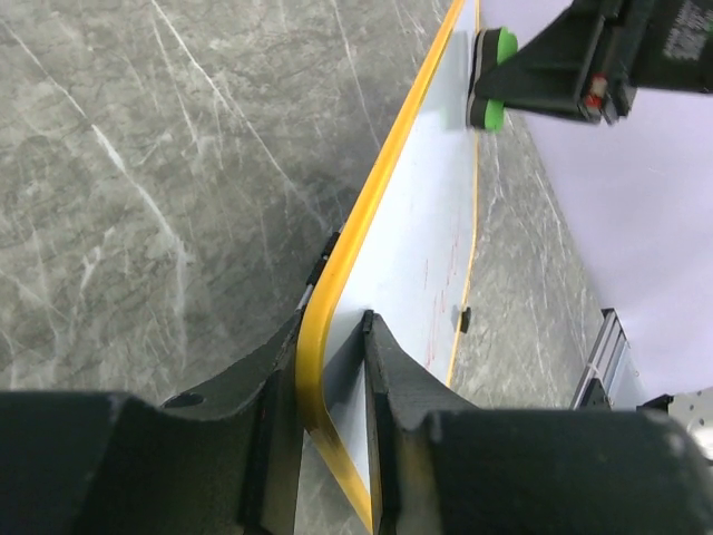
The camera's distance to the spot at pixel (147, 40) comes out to 0.303 m.
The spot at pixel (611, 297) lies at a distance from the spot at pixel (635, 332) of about 0.085 m.
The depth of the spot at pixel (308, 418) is 0.112 m.
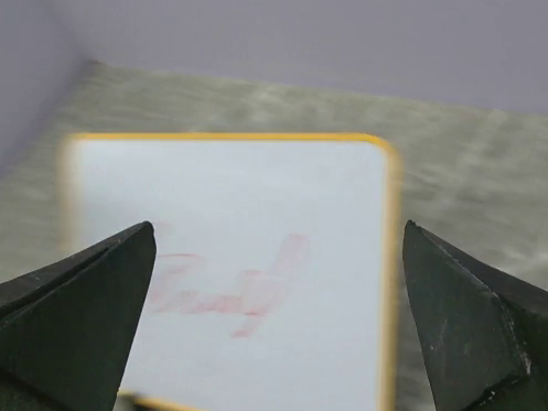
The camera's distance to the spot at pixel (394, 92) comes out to 0.612 m.
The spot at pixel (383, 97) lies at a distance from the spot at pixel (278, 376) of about 0.414 m.
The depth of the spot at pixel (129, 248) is 0.130 m.
